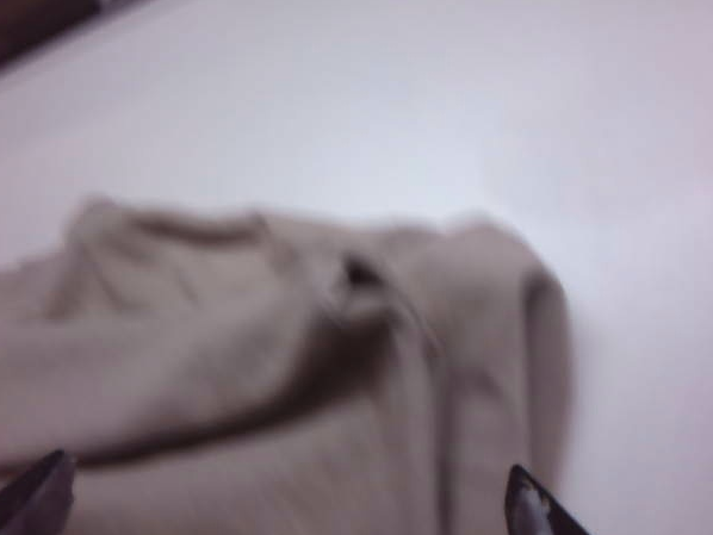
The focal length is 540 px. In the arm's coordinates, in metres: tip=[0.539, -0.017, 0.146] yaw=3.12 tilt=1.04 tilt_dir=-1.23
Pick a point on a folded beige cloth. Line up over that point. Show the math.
Folded beige cloth: pixel (249, 371)
Spot straight below the gripper: (414, 477)
Offset right in the image ≈ -0.048 m
Offset up in the image ≈ 0.029 m
Image right, in the arm's axes = (cos(yaw), sin(yaw)) = (cos(3.12), sin(3.12)) = (-1.000, 0.022)
Image up, in the arm's axes = (-sin(yaw), cos(yaw)) = (-0.022, -1.000)
Move = offset right × image right + offset up × image up = -0.048 × (-1.000, 0.022) + 0.029 × (-0.022, -1.000) = (0.047, -0.030) m
New position = tip + move = (0.539, -0.017) + (0.047, -0.030) = (0.586, -0.047) m
Length of the move = √(0.047² + (-0.030)²) = 0.056 m
Lined up before the move (within 0.02 m)? 0.056 ≥ 0.02, so no
